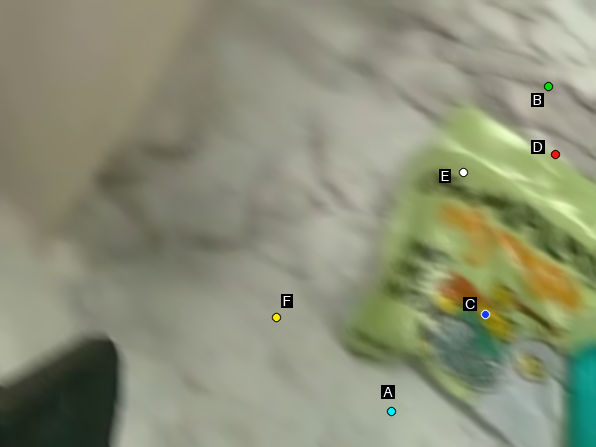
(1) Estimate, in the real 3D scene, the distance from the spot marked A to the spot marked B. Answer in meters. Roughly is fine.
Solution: Measured in 3D, the distance from the spot marked A to the spot marked B is 0.12 m.
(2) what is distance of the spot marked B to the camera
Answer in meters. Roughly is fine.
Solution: From the lens, the spot marked B is about 0.29 m away.
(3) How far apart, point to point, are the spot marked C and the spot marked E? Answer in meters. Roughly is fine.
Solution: The distance separating the spot marked C and the spot marked E is roughly 0.05 m.
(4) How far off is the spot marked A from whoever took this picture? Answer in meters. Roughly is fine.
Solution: From where the picture was taken, the spot marked A is about 0.28 m away.
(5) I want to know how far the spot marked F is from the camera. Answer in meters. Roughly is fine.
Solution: The spot marked F appears at a camera distance of 0.29 m.
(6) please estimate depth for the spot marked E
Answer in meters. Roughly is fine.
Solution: The image puts the spot marked E at a depth of 0.28 m.
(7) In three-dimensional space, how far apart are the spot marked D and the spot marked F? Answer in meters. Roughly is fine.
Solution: Taking depth into account, the spot marked D and the spot marked F are 0.11 m apart.
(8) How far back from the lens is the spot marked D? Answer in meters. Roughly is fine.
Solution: The distance between the lens and the spot marked D is 0.29 m.
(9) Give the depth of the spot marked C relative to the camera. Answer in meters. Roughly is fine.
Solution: The image puts the spot marked C at a depth of 0.27 m.
